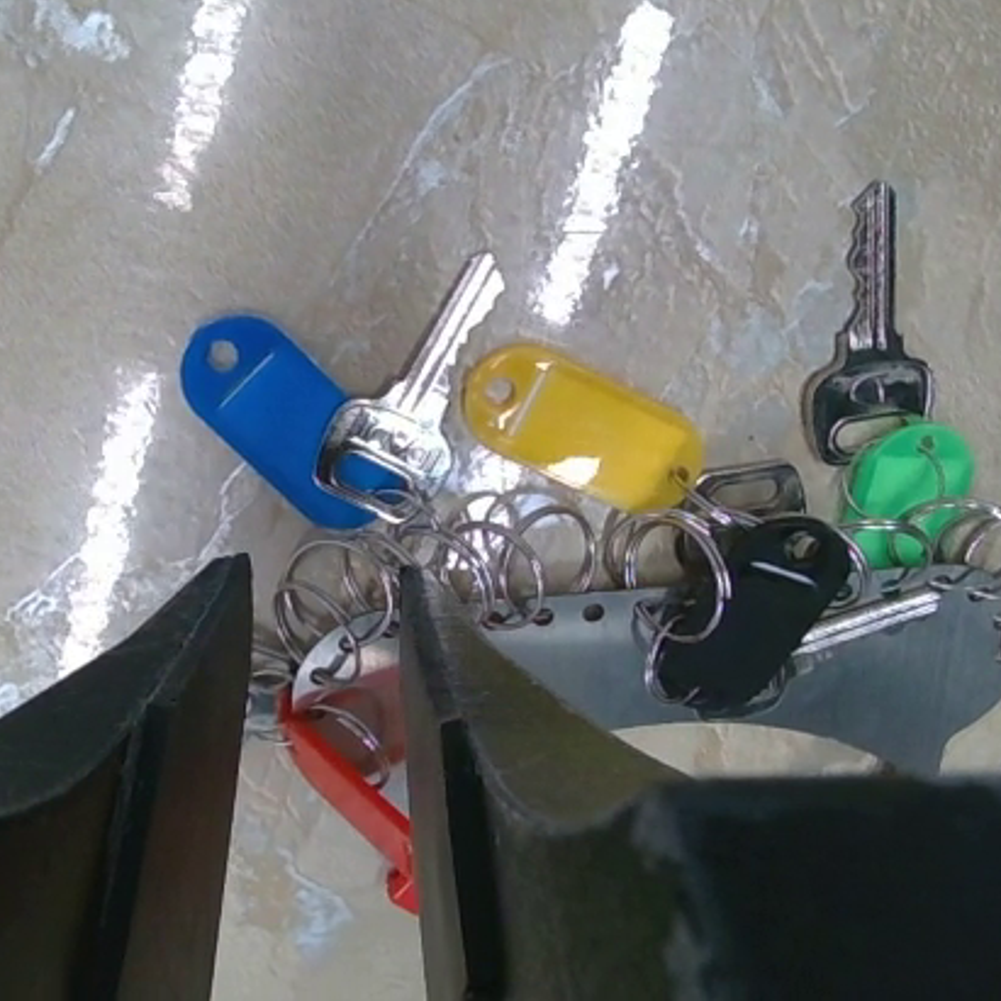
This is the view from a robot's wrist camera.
> If the camera were level and pointing due north, would the blue-tagged key @ (249,381) be toward the west or east?
west
> If my eyes are on the yellow key @ (537,405) and I'm where the camera is, should I glance right or left to spot the blue-tagged key @ (249,381)?
left
